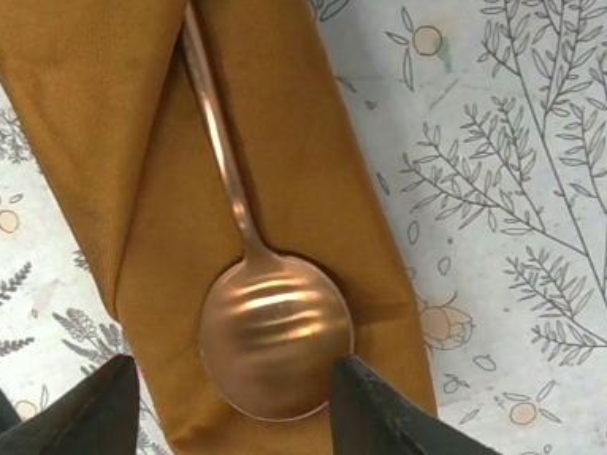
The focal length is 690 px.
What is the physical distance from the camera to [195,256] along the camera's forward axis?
0.696ft

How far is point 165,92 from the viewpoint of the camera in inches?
7.50

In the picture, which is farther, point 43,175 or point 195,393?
point 195,393

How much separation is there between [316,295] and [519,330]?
0.075 m

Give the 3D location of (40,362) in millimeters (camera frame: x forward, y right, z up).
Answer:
(233, -94, -48)

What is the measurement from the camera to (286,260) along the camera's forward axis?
8.19 inches

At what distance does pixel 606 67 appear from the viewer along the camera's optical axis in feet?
0.680

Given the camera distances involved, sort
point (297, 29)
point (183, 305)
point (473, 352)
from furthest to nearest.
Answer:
1. point (473, 352)
2. point (183, 305)
3. point (297, 29)

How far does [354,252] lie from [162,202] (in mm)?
59

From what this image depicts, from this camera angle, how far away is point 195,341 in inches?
8.57

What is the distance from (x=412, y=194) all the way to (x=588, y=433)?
112mm

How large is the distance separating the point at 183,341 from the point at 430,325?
0.082 m

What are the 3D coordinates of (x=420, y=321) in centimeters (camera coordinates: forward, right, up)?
(23.2, 3.8, -3.1)

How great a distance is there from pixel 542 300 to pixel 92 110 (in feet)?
0.502

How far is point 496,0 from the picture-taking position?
200 mm

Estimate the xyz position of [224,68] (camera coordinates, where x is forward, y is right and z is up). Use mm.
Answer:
(191, -22, 43)

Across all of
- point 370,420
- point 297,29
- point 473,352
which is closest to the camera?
point 370,420

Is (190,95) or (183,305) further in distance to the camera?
(183,305)

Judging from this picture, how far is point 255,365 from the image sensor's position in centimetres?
20.5

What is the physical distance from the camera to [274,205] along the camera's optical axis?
205 mm

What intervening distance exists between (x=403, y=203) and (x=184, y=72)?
78mm

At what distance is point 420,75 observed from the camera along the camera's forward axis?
0.206 meters
